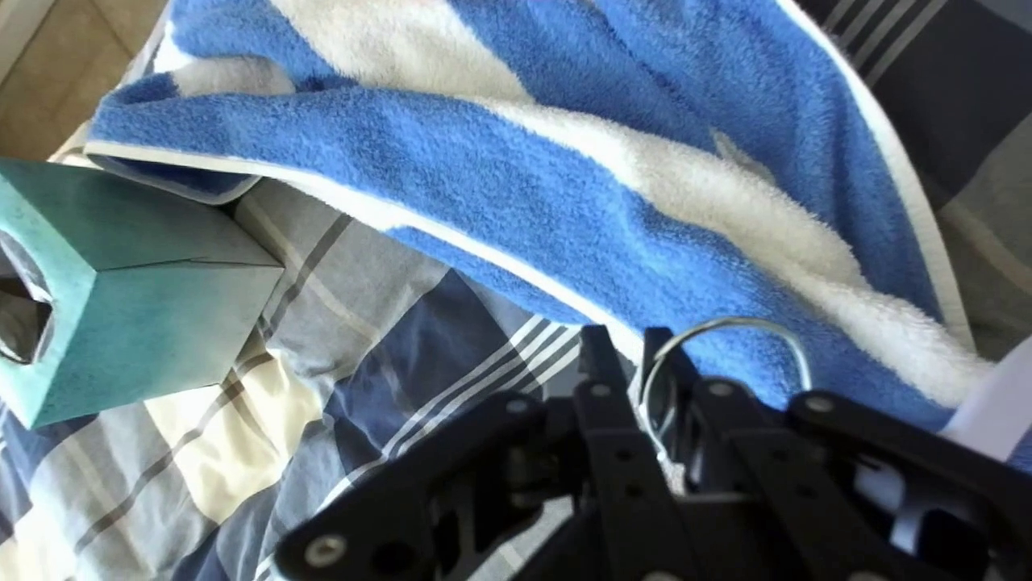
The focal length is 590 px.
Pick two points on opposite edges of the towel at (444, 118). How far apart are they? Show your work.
True span ≈ 44.6 cm
Edge pixels: (159, 53), (938, 232)
Span in pixels = √((938 - 159)² + (232 - 53)²) = 799 px
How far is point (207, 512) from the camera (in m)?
0.47
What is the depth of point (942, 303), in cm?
25.3
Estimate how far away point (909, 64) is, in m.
0.27
